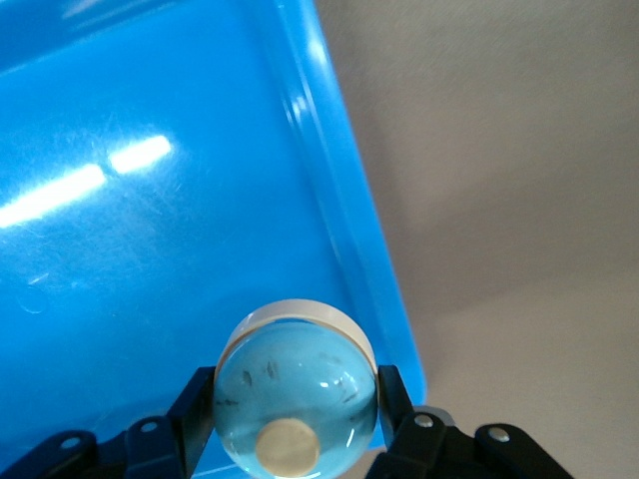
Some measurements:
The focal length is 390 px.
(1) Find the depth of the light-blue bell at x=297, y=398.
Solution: Approx. 12.0 cm
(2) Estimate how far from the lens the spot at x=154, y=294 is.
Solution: Approx. 21.4 cm
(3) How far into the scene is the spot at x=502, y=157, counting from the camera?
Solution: Approx. 19.2 cm
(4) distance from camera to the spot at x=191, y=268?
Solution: Approx. 20.9 cm
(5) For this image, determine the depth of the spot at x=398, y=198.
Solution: Approx. 19.9 cm
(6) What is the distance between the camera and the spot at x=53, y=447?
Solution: Approx. 10.0 cm
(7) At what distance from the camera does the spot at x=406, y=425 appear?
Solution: Approx. 10.9 cm
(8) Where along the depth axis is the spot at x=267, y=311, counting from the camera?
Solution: Approx. 14.5 cm
